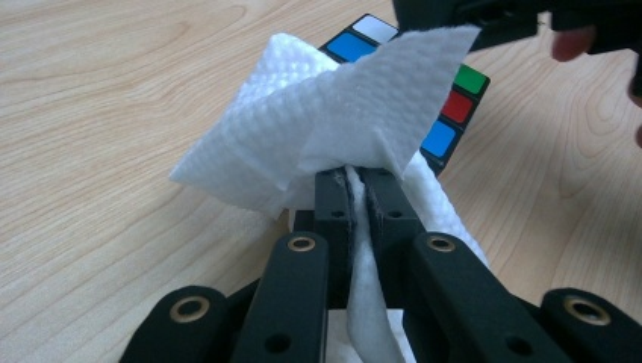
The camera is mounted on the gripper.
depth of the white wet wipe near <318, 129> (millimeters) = 82
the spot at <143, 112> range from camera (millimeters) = 151
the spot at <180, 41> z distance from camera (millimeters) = 184
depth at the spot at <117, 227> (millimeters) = 119
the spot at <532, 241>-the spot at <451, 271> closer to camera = spot at <451, 271>
